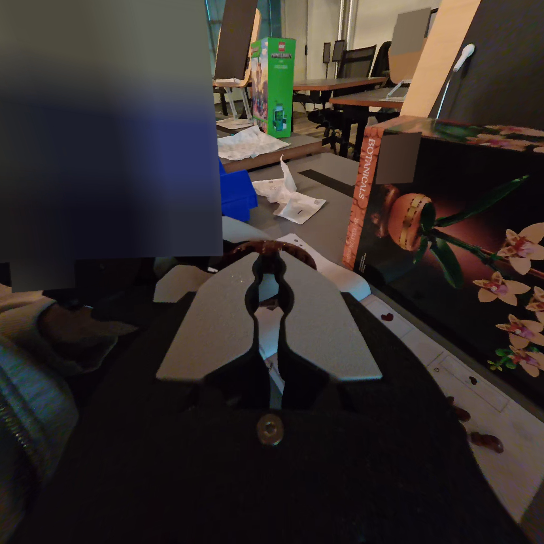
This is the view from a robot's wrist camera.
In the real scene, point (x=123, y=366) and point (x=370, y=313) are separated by 3.2 in, point to point.
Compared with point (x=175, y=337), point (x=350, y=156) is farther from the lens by 102.6 in.
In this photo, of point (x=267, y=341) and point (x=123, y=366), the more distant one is point (x=267, y=341).
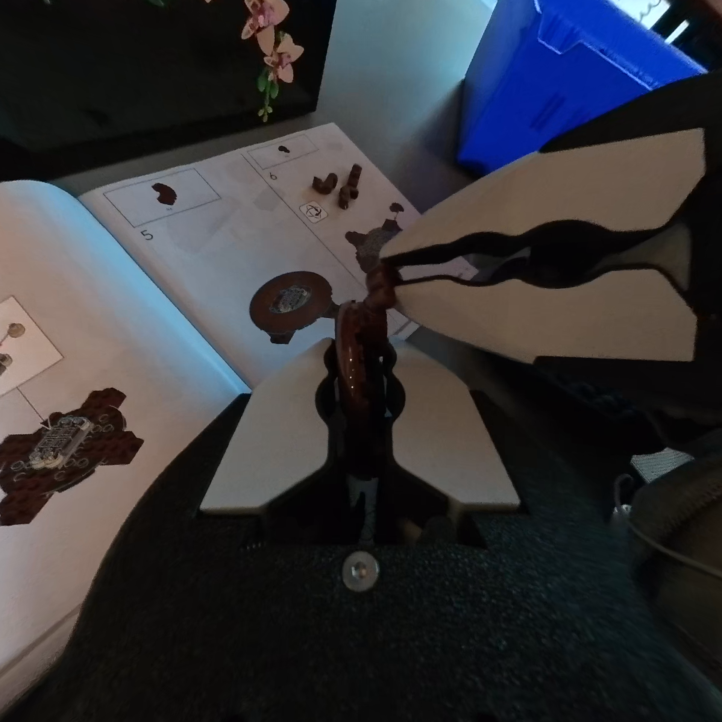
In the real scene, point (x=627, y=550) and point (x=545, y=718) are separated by 6.8 in, point to point.
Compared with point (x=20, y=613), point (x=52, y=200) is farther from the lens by 1.6 in.
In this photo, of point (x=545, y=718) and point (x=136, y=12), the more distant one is point (x=136, y=12).
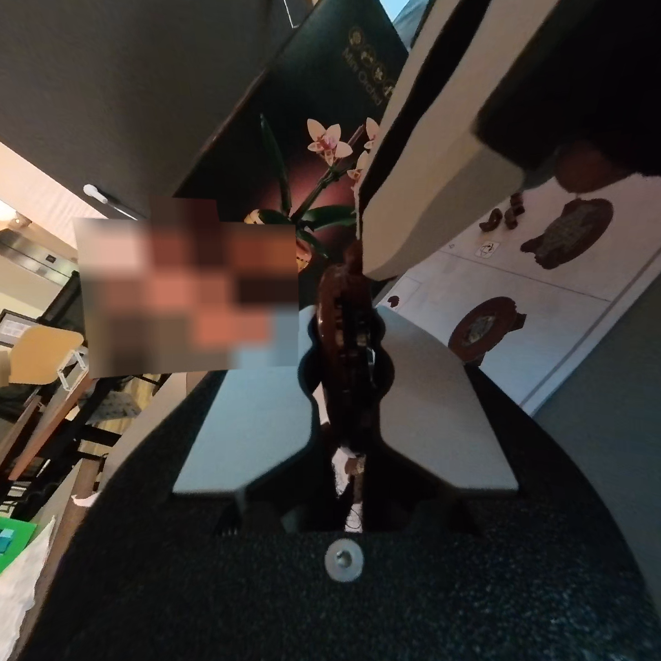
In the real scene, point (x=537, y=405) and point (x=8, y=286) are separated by 219.7 in, point to point.
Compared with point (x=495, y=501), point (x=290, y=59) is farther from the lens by 6.6 in.
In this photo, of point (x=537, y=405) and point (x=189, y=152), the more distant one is point (x=189, y=152).
